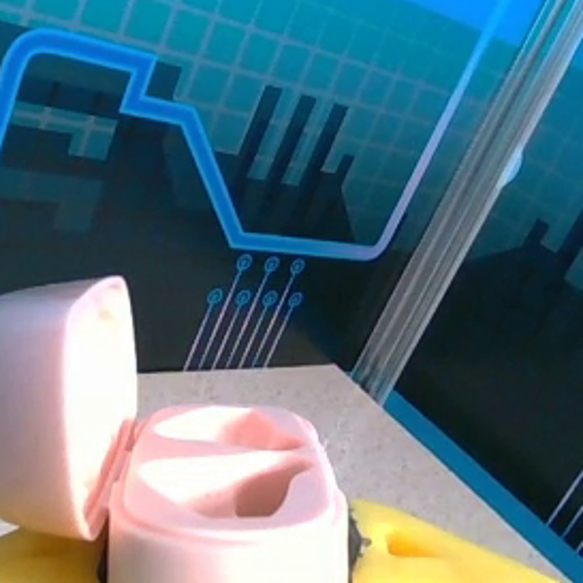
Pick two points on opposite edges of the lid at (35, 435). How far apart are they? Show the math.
Real size ≈ 2.1 cm
Edge pixels: (25, 290), (42, 531)
Size in the image = √((42 - 25)² + (531 - 290)²) = 242 px
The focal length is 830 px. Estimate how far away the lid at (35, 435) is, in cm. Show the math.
Distance = focal length · real size / size in the image = 830 · 2.1 / 242 = 7.2 cm
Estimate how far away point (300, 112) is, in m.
0.74
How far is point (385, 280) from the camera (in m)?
0.95
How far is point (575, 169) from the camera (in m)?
0.84
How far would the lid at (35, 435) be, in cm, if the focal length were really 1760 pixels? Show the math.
Distance = focal length · real size / size in the image = 1760 · 2.1 / 242 = 15.3 cm
